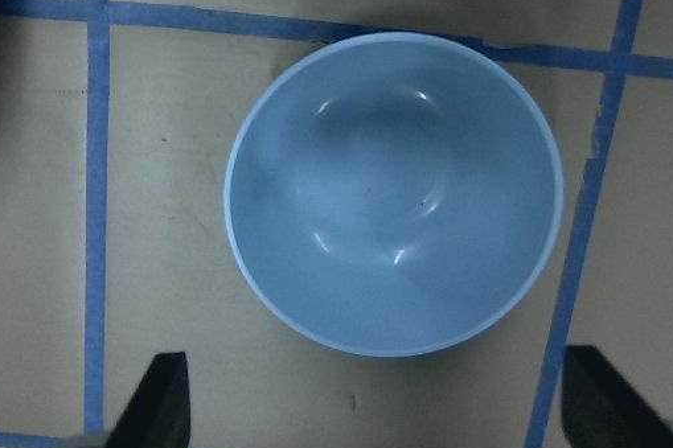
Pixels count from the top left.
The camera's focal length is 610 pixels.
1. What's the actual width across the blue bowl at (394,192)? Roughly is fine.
roughly 13 centimeters
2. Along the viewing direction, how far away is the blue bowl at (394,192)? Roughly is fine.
roughly 30 centimeters
